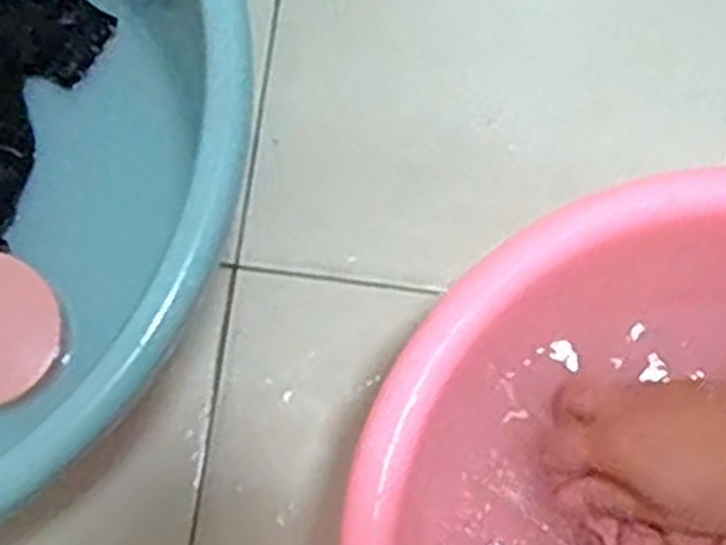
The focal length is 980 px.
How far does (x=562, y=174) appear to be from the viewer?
616mm

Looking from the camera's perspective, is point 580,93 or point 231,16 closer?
point 231,16

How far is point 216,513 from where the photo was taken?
563 millimetres

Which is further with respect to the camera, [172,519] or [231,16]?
[172,519]

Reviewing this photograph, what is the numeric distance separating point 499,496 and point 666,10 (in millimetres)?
335

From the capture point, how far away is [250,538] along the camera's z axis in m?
0.557

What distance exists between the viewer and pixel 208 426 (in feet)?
1.888

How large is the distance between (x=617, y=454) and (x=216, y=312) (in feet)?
0.821

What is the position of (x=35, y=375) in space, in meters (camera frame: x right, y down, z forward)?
(-0.181, 0.058, 0.542)

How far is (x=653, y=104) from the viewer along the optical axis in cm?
63.5

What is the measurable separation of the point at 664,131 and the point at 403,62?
0.170m

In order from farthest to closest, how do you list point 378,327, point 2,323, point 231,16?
point 378,327 > point 2,323 > point 231,16

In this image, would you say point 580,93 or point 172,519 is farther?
point 580,93

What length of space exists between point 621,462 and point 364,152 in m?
0.256

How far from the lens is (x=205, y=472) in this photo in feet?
1.869

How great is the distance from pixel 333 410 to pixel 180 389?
9.1 centimetres

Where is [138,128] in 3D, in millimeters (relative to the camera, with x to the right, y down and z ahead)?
(-135, -86, 604)

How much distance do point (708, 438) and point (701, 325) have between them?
0.141m

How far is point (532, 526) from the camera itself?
1.769ft

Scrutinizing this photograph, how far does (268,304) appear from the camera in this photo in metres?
0.598

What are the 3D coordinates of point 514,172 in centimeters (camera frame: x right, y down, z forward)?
(9.4, -6.1, 61.5)

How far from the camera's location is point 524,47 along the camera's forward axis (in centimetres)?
63.4

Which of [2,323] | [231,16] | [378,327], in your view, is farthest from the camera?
[378,327]
